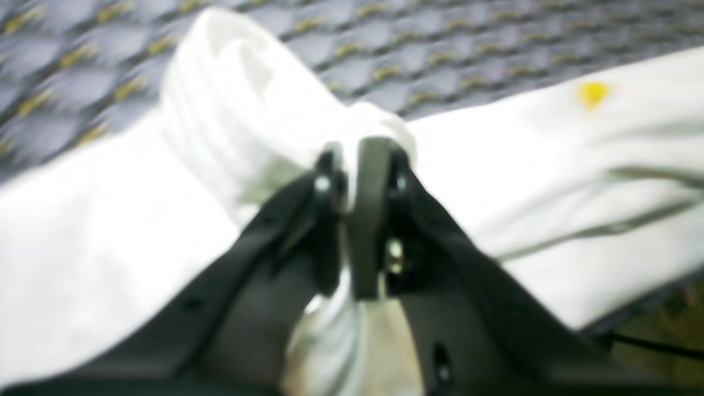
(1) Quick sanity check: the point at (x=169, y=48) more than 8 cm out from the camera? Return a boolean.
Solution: true
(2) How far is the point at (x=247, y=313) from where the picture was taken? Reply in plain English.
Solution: The distance from the camera to the point at (x=247, y=313) is 7 cm.
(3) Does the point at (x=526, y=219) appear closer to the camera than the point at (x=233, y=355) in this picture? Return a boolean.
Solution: false
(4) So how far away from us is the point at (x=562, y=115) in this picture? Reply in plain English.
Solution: The camera is separated from the point at (x=562, y=115) by 23 cm.
